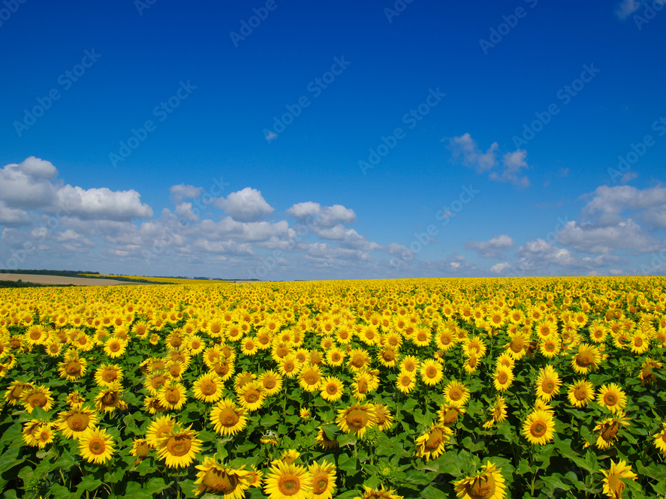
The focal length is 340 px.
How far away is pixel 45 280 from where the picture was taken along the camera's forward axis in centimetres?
6051

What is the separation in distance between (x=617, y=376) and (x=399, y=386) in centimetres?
345

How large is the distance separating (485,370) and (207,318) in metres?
6.28

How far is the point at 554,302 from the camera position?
1357 cm

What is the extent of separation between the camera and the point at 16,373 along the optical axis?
6532mm

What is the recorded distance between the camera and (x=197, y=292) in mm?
18940

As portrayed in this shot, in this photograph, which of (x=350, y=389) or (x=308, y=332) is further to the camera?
(x=308, y=332)

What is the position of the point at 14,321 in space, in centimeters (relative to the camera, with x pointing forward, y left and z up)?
(978, 859, -197)

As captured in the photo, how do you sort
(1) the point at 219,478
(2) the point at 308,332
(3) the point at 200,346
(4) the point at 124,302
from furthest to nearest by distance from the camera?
(4) the point at 124,302, (2) the point at 308,332, (3) the point at 200,346, (1) the point at 219,478

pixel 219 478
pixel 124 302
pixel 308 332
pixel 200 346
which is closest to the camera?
pixel 219 478

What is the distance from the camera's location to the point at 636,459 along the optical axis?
3863 mm

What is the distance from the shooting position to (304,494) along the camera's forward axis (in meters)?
3.14

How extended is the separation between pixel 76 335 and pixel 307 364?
17.3ft

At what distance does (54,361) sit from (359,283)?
103 ft

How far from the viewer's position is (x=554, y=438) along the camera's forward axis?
4.00 metres

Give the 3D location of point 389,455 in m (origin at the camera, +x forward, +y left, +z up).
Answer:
(3.62, -0.61, -2.19)

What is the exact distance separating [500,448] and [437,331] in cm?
270

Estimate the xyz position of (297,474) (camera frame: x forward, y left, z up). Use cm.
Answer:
(314, 31, -205)

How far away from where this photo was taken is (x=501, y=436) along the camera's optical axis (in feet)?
14.7

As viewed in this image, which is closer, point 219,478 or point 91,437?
point 219,478

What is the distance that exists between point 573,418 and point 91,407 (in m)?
6.72

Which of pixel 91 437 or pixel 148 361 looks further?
pixel 148 361

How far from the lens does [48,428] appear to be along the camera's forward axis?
4.33m
